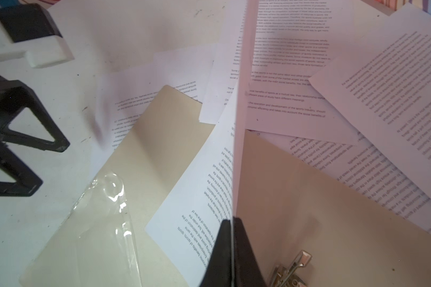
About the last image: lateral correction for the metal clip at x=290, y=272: right
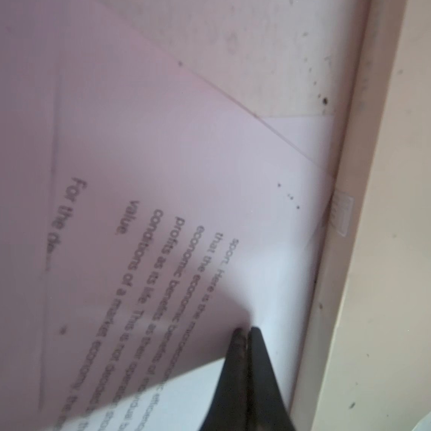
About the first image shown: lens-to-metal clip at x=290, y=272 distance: 19 centimetres
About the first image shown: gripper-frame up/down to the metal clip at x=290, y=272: down 13 centimetres
